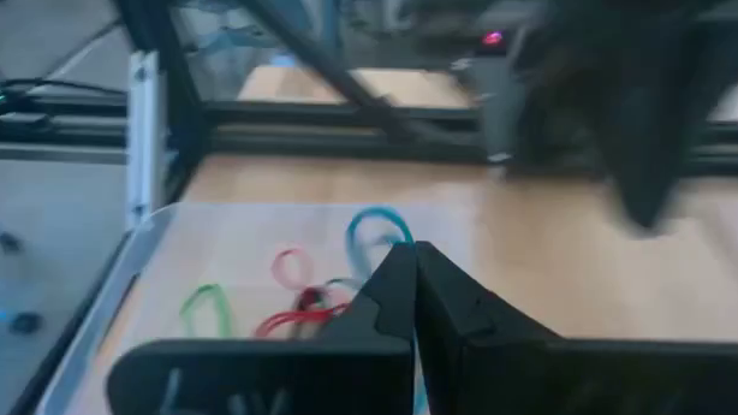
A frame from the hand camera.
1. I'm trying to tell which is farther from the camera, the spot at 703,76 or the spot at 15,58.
the spot at 15,58
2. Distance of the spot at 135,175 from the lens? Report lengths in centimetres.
about 33.1 cm
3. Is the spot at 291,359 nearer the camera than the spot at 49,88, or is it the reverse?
the spot at 291,359
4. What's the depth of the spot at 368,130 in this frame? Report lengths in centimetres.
about 41.0 cm
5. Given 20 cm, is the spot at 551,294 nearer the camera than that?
no
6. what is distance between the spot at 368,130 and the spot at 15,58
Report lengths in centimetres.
about 288.1 cm
